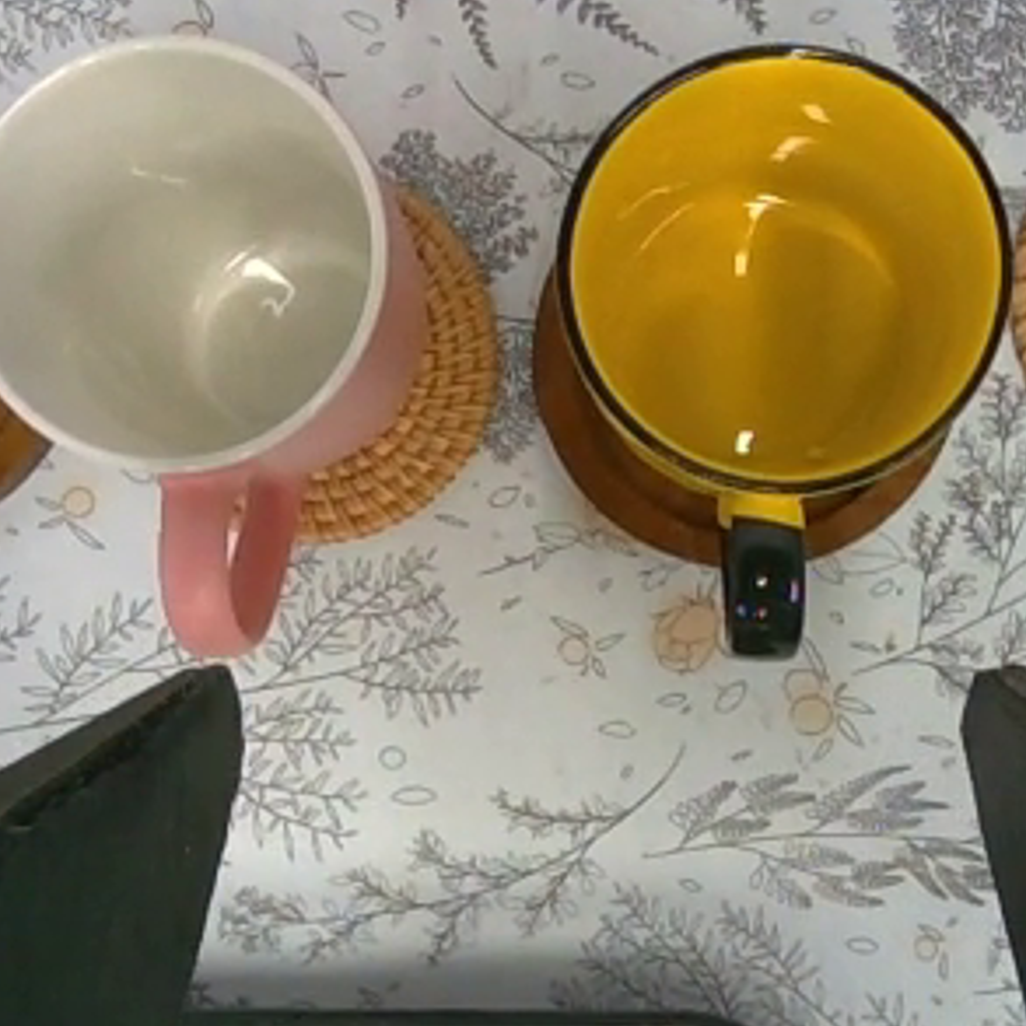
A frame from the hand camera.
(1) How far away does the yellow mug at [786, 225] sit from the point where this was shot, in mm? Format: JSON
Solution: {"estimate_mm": 349}
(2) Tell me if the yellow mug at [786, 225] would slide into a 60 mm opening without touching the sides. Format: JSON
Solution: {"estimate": false}
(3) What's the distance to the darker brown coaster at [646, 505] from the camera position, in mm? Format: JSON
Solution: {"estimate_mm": 349}
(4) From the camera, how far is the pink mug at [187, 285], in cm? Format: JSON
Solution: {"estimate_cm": 34.0}
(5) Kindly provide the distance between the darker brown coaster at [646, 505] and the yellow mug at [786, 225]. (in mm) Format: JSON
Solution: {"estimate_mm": 80}
